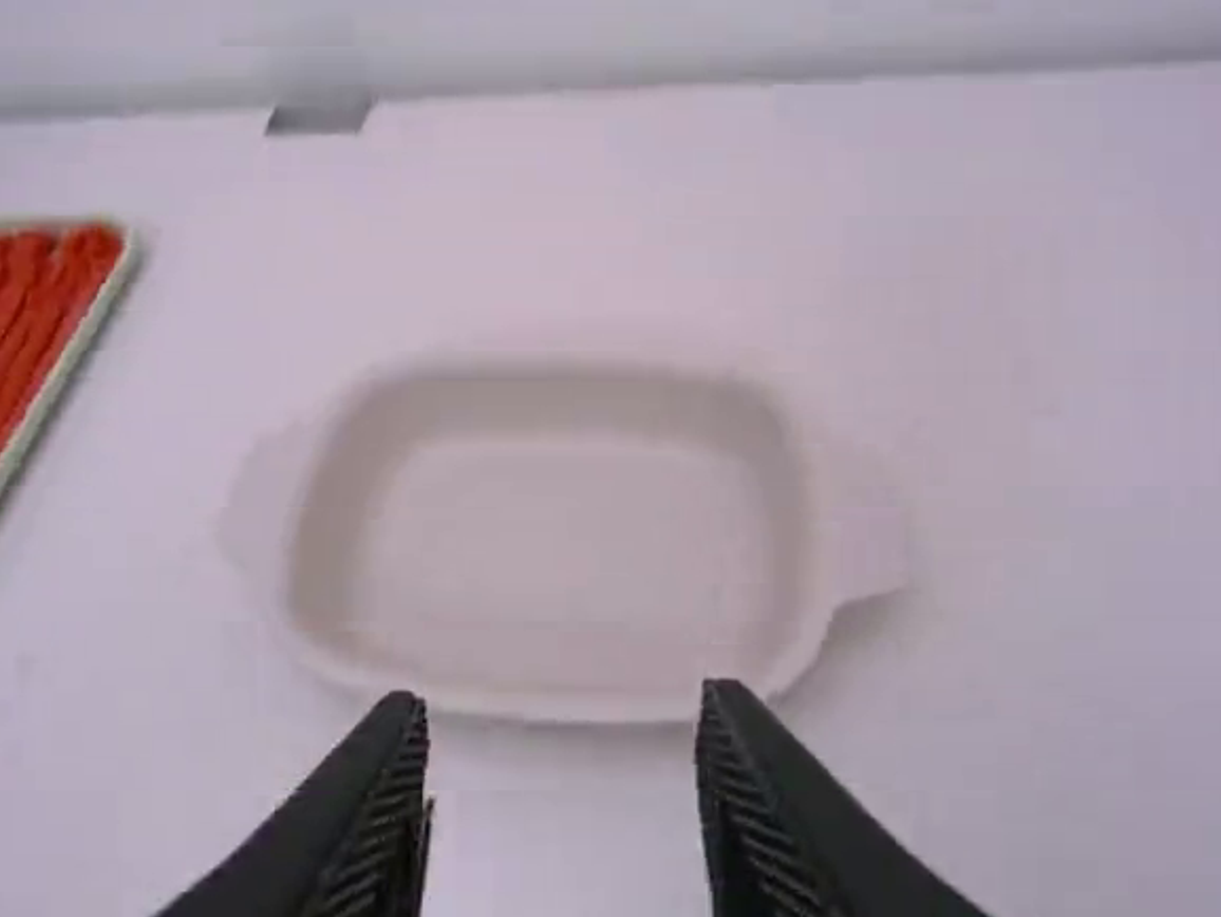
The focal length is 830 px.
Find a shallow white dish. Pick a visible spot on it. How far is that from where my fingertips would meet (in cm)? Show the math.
Where the fingertips would meet: pixel (566, 731), depth ≈ 9.5 cm
Shallow white dish: pixel (550, 539), depth ≈ 33.0 cm
Ahead = object depth - fingertip depth = 33.0 - 9.5 = 23.5 cm
Right of the fingertips ≈ -0.5 cm
Down from the fingertips ≈ 0.9 cm
Total distance = √(ahead² + right² + down²) = √(23.5² + (-0.5)² + 0.9²) = 23.5 cm
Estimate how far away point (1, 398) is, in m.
0.396
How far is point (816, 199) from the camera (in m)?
0.438
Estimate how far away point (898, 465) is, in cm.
33.5
